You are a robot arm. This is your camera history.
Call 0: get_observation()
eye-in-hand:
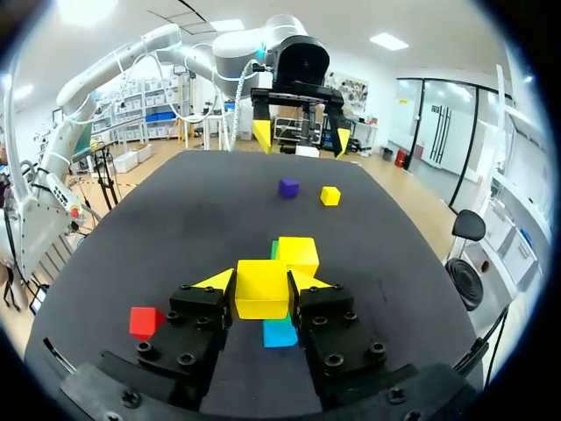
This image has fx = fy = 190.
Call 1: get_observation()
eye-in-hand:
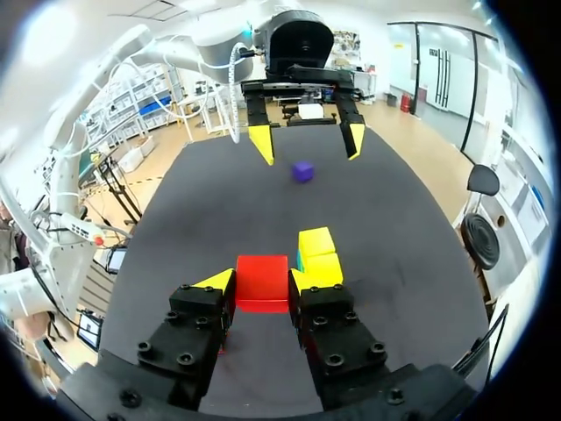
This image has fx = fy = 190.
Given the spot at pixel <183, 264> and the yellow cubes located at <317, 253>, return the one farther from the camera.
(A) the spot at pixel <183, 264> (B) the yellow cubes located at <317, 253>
A
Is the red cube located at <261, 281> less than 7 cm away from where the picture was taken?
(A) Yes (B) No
B
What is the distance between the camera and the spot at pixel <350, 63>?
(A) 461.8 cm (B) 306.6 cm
B
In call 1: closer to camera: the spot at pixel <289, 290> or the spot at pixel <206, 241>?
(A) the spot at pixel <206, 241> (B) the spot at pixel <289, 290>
B
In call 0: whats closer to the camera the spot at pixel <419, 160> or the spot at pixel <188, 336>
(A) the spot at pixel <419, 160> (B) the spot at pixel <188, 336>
B
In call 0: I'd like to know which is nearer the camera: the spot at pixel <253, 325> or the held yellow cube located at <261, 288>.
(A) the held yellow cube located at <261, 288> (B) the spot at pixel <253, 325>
A
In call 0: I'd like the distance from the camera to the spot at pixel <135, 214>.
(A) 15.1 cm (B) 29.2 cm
B
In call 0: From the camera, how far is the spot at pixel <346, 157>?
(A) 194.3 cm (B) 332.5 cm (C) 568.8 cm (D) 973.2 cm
B
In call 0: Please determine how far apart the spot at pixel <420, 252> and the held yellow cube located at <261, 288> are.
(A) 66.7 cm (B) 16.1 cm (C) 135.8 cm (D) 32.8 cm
D
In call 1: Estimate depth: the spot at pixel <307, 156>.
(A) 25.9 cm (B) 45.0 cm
B
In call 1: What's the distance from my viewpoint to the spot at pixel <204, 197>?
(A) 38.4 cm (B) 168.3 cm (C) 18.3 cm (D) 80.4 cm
A
